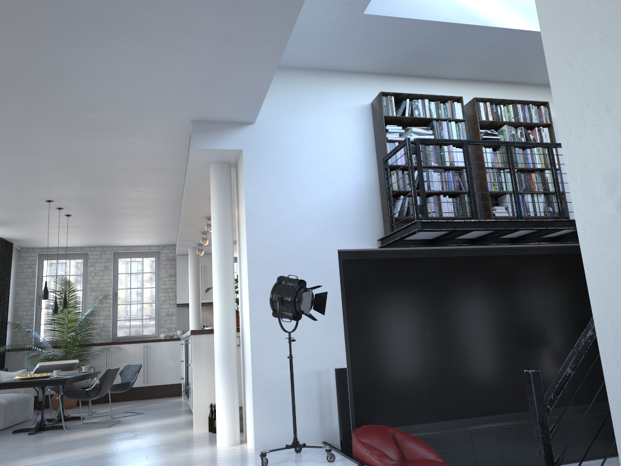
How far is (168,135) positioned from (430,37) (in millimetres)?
3050

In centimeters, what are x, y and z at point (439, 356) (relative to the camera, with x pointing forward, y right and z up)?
(587, 142, -158)

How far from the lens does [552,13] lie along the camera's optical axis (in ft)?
3.88

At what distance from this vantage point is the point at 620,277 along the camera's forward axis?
3.32 feet

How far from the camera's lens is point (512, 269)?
6.37 metres

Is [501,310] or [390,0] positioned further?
[501,310]

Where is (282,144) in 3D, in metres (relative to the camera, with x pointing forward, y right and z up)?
(5.87, -0.31, 0.73)

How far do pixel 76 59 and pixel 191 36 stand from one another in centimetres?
101

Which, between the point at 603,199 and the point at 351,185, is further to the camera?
the point at 351,185

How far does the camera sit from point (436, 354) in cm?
587

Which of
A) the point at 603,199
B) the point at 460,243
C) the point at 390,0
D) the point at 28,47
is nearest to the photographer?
the point at 603,199

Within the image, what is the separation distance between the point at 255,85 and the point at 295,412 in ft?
9.67

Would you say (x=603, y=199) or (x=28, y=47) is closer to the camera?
(x=603, y=199)

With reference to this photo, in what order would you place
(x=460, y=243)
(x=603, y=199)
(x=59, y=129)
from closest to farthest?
(x=603, y=199) < (x=59, y=129) < (x=460, y=243)

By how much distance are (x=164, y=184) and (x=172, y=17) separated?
4.21 m

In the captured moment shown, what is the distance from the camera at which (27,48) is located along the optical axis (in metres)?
4.14

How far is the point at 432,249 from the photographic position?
243 inches

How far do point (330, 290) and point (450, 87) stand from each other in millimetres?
2983

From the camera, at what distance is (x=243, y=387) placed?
5.74 metres

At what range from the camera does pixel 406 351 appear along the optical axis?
5790 millimetres

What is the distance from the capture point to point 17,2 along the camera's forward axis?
11.8 ft

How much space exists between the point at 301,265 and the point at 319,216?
57cm

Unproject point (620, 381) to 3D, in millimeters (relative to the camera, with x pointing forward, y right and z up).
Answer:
(1011, 583, -320)
